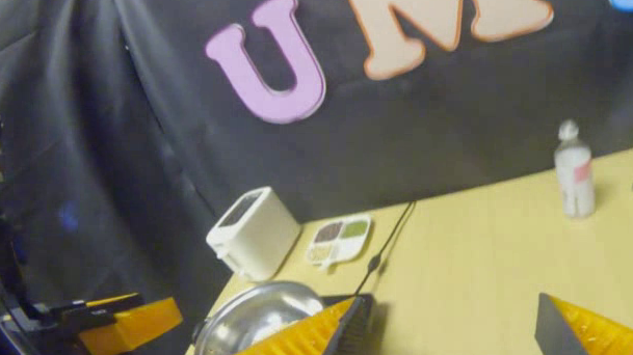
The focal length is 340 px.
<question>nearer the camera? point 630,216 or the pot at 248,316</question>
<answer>point 630,216</answer>
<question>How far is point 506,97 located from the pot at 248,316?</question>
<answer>approximately 26.2 inches</answer>
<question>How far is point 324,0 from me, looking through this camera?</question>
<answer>approximately 21.7 inches</answer>
